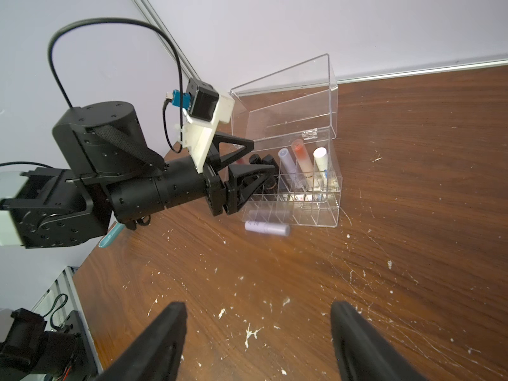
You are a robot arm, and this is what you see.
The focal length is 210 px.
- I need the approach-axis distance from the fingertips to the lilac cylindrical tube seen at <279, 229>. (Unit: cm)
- Around 22.8 centimeters.
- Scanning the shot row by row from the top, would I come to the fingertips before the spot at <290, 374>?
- Yes.
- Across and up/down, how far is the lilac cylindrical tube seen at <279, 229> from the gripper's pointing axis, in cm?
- 5.1 centimeters right, 12.4 centimeters down.
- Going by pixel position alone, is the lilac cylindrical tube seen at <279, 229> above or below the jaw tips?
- Above.
